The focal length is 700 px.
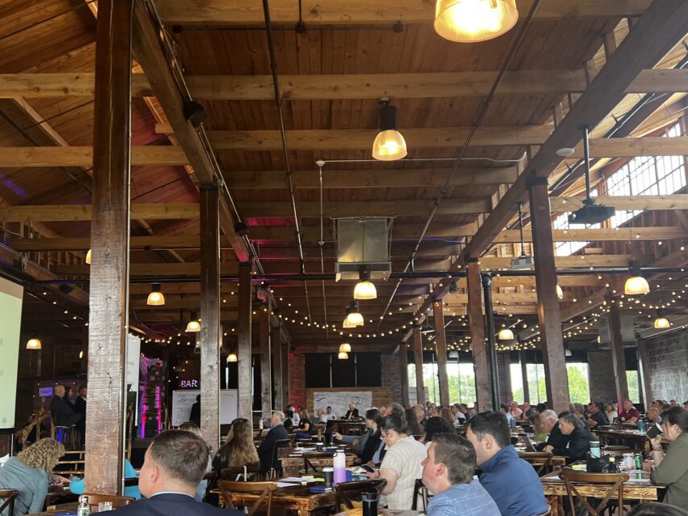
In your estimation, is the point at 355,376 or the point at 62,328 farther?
the point at 355,376

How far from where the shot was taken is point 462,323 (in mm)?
25539

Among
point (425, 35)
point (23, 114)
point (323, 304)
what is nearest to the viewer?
point (425, 35)

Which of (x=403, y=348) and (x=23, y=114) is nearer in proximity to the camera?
(x=23, y=114)

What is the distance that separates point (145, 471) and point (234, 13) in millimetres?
4261

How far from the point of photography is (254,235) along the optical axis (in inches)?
503

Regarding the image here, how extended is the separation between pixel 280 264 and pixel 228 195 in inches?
236

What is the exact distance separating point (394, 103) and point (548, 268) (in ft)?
10.0

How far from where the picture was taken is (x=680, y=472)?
5.10 meters

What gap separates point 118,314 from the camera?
4.38 metres

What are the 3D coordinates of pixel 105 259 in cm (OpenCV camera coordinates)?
(-153, 1, 443)

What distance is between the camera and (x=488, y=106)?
7719 millimetres

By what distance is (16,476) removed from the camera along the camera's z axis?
4.93 meters

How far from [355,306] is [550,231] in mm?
10724

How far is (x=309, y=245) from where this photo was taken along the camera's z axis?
13710 mm

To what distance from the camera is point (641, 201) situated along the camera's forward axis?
36.6ft

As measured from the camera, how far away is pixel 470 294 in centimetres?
1317

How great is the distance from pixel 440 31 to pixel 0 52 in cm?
571

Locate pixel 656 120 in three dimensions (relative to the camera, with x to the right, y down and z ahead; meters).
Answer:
(6.76, -2.96, 15.51)

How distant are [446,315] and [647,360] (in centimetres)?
1101

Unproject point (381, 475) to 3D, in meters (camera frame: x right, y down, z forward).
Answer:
(0.28, 1.63, 5.24)

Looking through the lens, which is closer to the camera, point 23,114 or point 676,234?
point 23,114

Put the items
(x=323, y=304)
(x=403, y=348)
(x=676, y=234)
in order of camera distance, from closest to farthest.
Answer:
1. (x=676, y=234)
2. (x=323, y=304)
3. (x=403, y=348)
